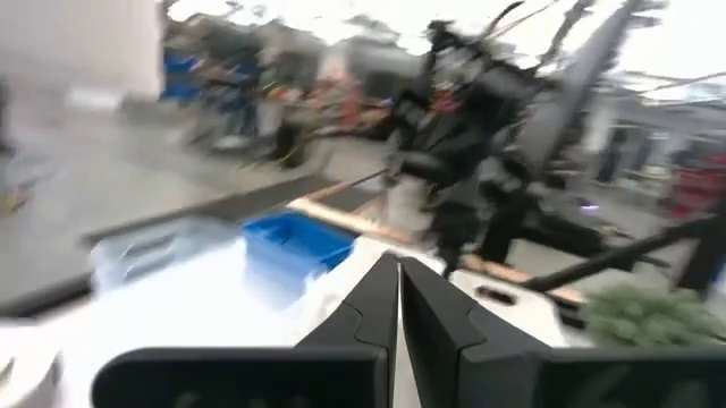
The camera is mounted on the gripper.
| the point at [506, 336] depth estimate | 0.061 m |
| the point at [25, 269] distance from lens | 1.757 m |
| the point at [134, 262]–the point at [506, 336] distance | 0.460 m |
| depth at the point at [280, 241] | 0.660 m |
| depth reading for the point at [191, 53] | 4.203 m |
